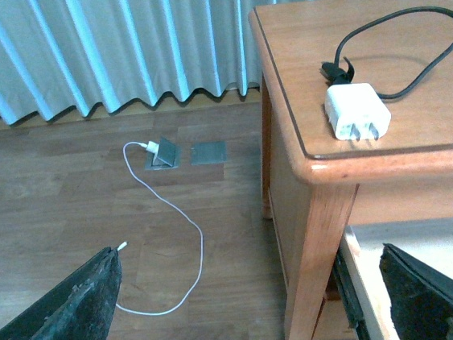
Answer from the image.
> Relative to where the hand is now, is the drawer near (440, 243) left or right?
right
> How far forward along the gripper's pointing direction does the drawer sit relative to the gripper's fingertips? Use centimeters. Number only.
24.2
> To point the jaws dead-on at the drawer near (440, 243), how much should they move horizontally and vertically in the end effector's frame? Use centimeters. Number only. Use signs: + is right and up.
[27.9, -18.5]
